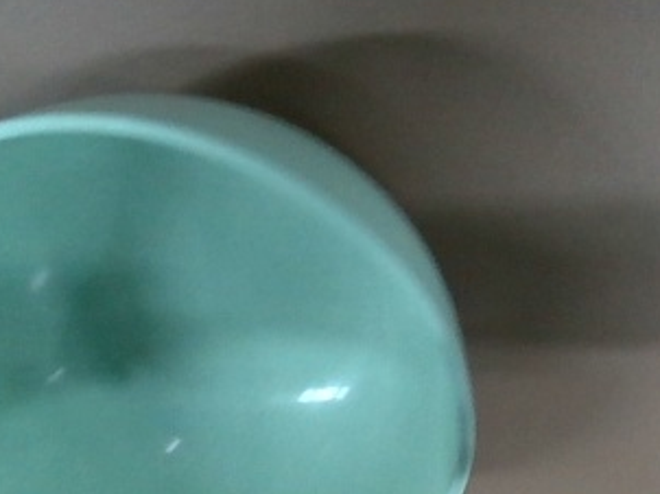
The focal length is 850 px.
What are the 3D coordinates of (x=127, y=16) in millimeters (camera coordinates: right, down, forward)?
(-44, -52, 197)

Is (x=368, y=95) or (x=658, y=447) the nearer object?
(x=368, y=95)

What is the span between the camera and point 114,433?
24.6cm

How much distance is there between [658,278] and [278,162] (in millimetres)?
97

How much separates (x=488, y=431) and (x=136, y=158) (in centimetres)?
12.0

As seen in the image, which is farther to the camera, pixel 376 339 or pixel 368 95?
pixel 376 339

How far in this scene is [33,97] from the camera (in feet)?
0.706

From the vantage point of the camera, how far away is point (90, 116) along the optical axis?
171 millimetres

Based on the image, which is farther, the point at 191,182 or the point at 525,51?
the point at 191,182

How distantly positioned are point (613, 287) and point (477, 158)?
0.048 m

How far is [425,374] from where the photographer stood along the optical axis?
0.211m

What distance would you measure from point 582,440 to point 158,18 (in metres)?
0.156

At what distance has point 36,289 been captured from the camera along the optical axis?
231 mm

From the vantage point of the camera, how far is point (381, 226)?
0.188m

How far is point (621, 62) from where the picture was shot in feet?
0.575

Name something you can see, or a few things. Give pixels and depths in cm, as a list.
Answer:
- green bowl [165,348]: 24.0 cm

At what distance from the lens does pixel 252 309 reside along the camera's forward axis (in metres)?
0.229

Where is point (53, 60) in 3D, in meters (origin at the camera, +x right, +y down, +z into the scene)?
(-0.063, -0.044, 0.208)
